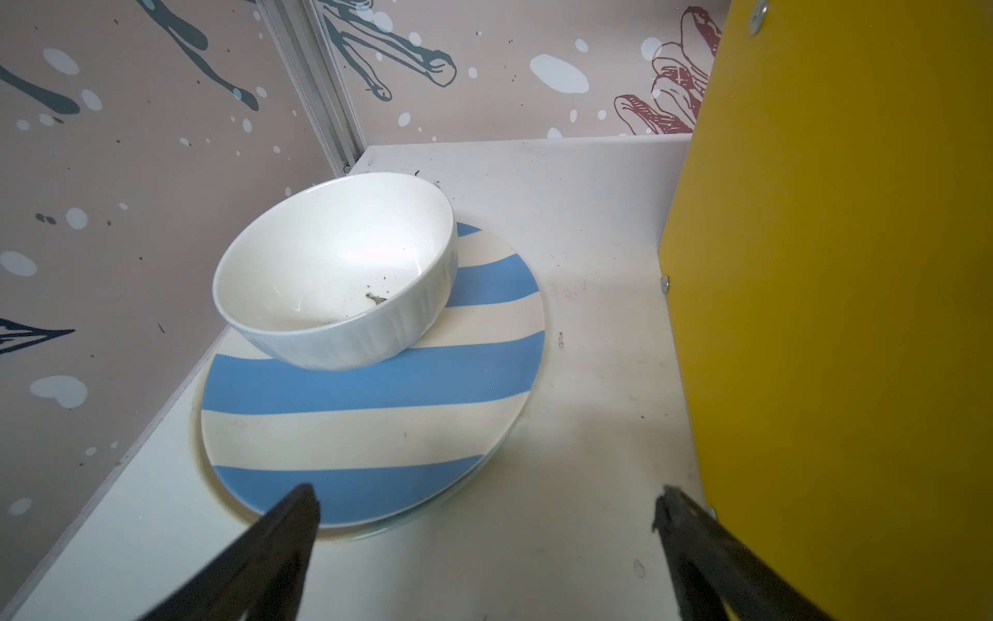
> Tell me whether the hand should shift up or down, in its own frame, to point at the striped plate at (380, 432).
Down.
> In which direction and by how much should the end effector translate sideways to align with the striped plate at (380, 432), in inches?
Left by 2.2 in.
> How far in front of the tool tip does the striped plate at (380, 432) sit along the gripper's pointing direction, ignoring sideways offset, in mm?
Approx. 69 mm.
